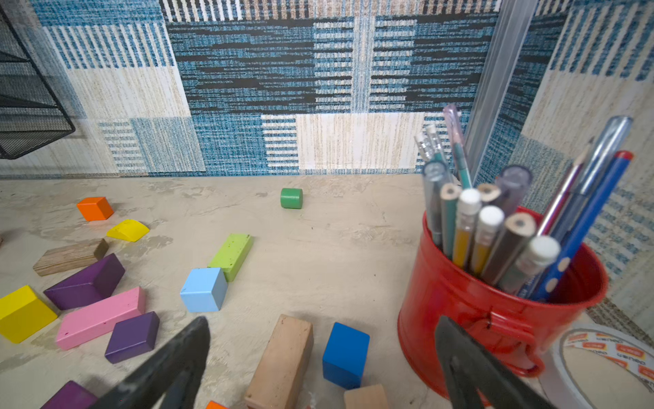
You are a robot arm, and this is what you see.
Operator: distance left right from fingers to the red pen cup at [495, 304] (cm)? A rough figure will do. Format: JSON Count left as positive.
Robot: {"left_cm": -8}
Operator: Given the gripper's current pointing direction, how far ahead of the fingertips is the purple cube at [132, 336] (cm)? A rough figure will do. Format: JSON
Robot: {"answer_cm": 7}
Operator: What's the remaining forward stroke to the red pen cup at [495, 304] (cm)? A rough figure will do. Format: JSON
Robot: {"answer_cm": 2}
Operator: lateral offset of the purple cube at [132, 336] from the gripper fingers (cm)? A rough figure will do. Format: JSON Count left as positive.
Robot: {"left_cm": 17}
